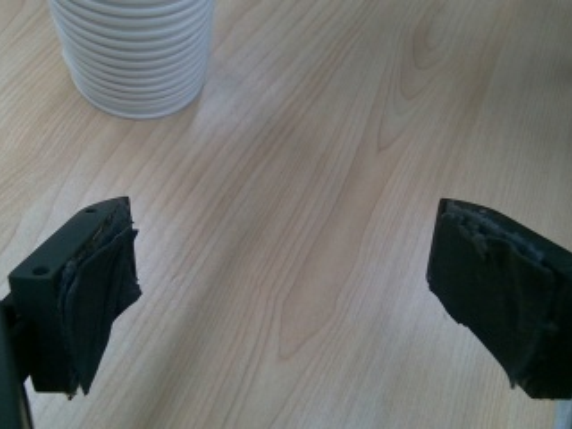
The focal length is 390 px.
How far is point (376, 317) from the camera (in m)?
0.182
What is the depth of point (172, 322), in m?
0.165
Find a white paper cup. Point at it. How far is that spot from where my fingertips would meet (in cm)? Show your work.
Where the fingertips would meet: pixel (277, 221), depth: about 11.2 cm
White paper cup: pixel (136, 42), depth: about 15.5 cm
Ahead = object depth - fingertip depth = 15.5 - 11.2 = 4.3 cm
Right of the fingertips: about -5.2 cm
Down from the fingertips: about -7.1 cm
Distance = sqrt(ahead^2 + right^2 + down^2) = sqrt(4.3^2 + (-5.2)^2 + (-7.1)^2) = 9.8 cm
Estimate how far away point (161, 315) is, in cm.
16.6
